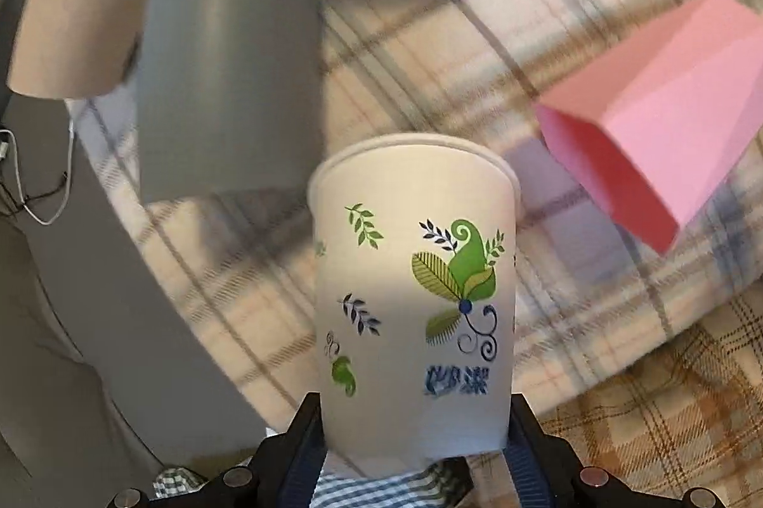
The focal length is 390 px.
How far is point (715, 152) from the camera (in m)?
0.08
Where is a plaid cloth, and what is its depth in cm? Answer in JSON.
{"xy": [444, 37], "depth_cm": 12.9}
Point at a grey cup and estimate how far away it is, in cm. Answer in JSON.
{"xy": [232, 50], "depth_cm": 9.0}
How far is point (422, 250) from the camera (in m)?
0.09
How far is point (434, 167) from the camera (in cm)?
9.4
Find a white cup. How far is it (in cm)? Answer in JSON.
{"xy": [415, 213], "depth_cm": 9.2}
